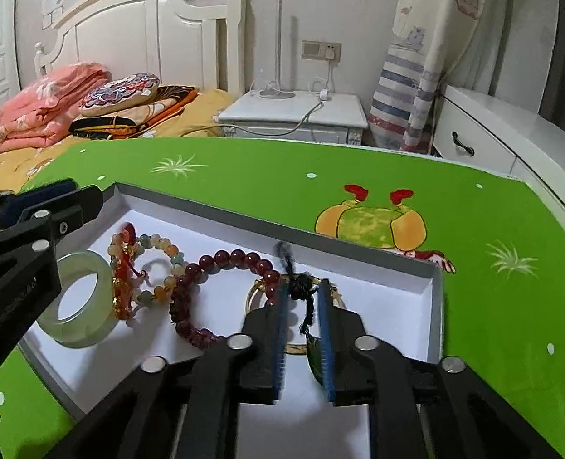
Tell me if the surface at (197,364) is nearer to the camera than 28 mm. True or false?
false

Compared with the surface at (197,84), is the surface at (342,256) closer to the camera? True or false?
true

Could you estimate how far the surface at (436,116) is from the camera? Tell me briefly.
699 mm.

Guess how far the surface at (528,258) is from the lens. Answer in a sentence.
The depth is 201 mm.

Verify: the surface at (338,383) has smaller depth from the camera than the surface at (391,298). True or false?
true

